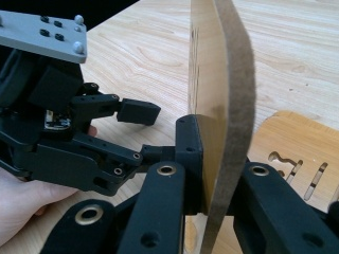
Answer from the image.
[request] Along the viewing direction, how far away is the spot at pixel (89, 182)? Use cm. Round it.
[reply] about 15 centimeters
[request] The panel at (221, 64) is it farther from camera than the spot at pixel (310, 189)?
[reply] nope
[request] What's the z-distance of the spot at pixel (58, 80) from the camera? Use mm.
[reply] about 133 millimeters
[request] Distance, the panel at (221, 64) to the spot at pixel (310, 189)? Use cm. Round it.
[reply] about 15 centimeters
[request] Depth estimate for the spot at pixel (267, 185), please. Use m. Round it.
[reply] about 0.07 meters
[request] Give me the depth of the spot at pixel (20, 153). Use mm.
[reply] about 136 millimeters
